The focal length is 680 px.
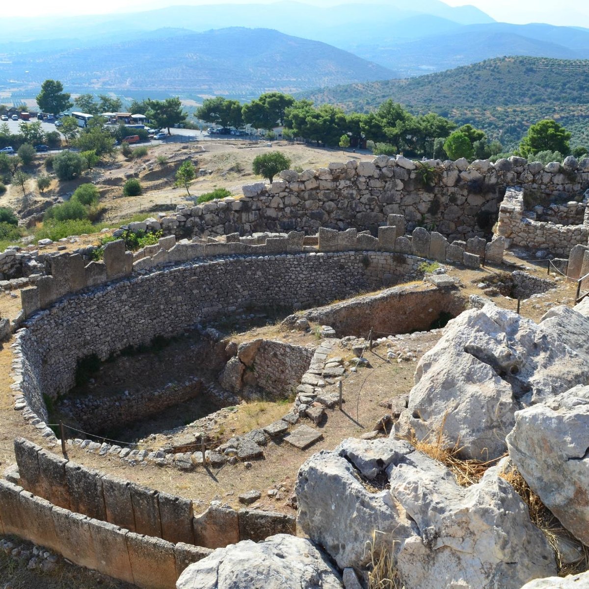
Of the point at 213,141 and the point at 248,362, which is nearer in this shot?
the point at 248,362

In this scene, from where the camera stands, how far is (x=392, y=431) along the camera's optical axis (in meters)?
9.43

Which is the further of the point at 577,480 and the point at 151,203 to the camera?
the point at 151,203

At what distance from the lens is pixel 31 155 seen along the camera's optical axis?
79.2m

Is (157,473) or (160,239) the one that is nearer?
(157,473)

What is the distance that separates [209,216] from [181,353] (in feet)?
19.3

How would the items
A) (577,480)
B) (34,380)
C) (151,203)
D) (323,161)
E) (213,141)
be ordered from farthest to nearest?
(213,141)
(323,161)
(151,203)
(34,380)
(577,480)

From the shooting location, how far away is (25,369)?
14266 mm

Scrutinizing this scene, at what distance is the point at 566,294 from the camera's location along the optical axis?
16.9 m

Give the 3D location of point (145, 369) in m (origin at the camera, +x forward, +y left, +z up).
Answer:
(17.75, 3.88, -1.96)

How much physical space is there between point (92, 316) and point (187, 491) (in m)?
7.80

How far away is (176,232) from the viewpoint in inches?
865

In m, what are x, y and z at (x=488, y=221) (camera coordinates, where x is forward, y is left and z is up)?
(23.08, -6.56, 2.47)

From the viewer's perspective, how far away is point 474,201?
23.2 metres

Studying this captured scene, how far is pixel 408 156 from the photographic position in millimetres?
54594

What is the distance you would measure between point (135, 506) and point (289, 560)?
341 cm

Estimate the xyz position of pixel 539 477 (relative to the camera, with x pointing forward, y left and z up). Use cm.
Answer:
(716, -257, -193)

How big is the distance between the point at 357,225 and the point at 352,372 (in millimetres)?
10501

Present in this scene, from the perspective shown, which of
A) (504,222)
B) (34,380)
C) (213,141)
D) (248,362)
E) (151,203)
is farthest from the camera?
(213,141)

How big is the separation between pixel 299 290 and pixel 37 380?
7.98 meters

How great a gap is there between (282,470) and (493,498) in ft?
15.6

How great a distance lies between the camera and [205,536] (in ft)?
31.1

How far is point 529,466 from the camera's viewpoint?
7.23 metres
